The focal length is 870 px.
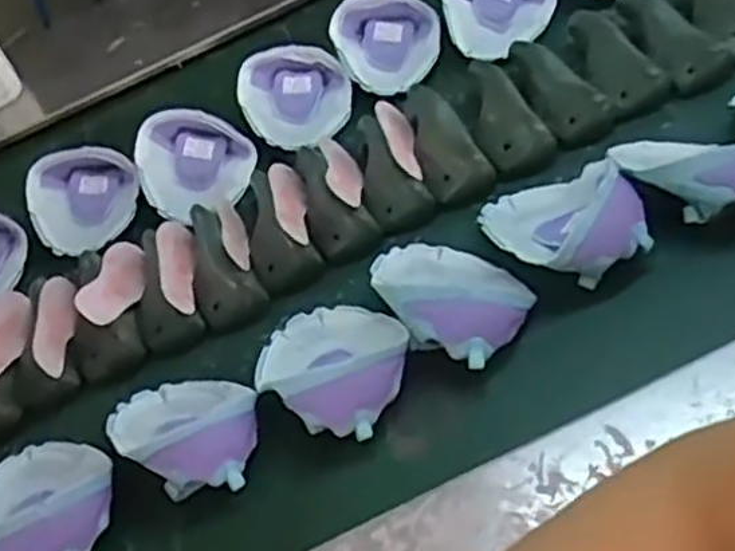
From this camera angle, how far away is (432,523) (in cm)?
67.0

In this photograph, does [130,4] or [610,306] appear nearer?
[610,306]

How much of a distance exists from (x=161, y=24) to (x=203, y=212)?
57.0 cm

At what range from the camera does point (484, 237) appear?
87.8cm

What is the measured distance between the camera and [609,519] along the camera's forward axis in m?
0.38

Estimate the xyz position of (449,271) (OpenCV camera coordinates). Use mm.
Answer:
(83, -4, 877)

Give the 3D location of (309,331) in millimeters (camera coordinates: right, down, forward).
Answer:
(-58, 55, 849)

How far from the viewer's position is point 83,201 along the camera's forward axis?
106.8cm

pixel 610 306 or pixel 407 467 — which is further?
pixel 610 306

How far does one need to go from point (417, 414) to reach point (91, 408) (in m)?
0.32

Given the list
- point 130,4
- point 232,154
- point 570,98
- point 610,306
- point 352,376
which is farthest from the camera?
point 130,4

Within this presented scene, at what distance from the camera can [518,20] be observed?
1137mm

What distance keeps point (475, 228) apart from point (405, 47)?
1.137 ft

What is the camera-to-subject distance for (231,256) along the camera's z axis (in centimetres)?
90.6

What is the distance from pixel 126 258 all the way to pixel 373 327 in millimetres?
315

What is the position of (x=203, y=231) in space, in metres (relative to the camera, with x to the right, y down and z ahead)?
(-0.182, -0.049, 0.950)

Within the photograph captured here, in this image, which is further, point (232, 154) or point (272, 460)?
point (232, 154)

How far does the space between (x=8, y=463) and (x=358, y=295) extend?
0.38 metres

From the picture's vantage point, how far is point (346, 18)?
113.8 centimetres

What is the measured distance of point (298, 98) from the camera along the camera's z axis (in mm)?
1113

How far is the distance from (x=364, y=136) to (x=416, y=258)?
0.19 metres

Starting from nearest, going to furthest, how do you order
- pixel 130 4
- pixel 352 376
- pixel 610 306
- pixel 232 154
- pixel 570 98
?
1. pixel 352 376
2. pixel 610 306
3. pixel 570 98
4. pixel 232 154
5. pixel 130 4

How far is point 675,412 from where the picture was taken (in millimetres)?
690
